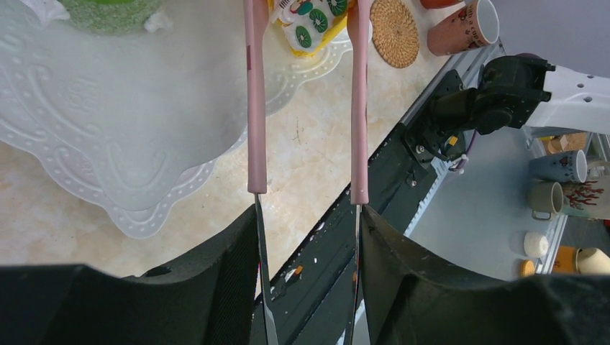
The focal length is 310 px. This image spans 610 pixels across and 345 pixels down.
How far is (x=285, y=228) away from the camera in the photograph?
0.34 m

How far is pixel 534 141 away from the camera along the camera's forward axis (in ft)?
2.43

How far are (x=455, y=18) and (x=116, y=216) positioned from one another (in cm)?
50.9

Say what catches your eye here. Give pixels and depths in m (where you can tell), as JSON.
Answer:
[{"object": "yellow kiwi-topped pastry", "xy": [309, 25], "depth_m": 0.160}, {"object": "stand", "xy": [108, 108], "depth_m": 0.136}, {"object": "green pastry", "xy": [108, 11]}]

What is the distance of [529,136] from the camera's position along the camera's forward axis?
2.384 feet

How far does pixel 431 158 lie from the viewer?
19.25 inches

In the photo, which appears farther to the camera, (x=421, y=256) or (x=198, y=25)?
(x=198, y=25)

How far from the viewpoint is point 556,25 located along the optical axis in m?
0.60

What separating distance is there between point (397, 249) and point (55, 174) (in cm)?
24.1

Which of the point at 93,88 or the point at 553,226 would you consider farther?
the point at 553,226

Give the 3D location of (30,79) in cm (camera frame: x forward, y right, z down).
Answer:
(11.9, -10.8, -3.6)

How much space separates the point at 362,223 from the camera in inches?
5.43

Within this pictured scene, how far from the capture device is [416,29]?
1.636ft

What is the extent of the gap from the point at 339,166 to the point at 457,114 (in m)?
0.20

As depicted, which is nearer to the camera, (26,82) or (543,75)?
(26,82)

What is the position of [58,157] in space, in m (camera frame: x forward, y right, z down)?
(0.222, -0.182, -0.011)

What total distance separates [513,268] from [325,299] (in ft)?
1.64

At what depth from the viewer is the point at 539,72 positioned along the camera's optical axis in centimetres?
38.5
